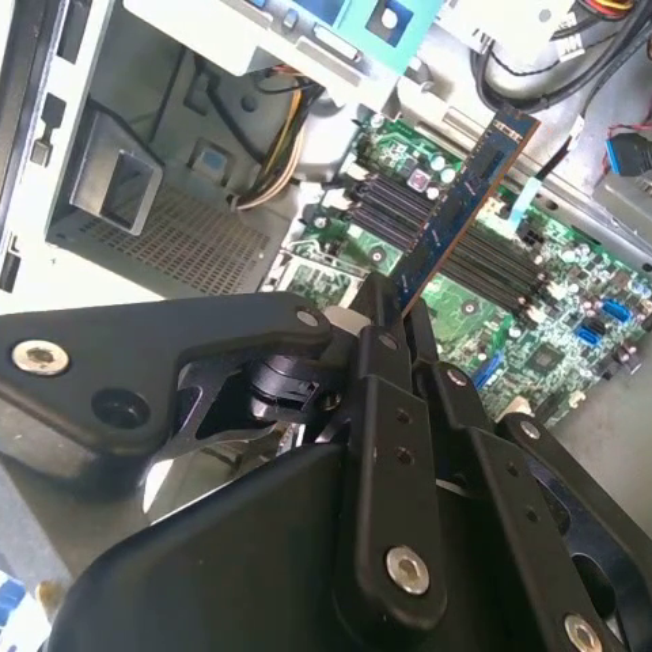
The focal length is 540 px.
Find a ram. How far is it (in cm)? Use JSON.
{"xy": [462, 209], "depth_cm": 14.1}
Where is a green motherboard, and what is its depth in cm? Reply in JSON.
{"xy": [577, 328], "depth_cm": 37.7}
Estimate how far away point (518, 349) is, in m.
0.39
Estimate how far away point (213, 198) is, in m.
0.33
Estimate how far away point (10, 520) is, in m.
0.07
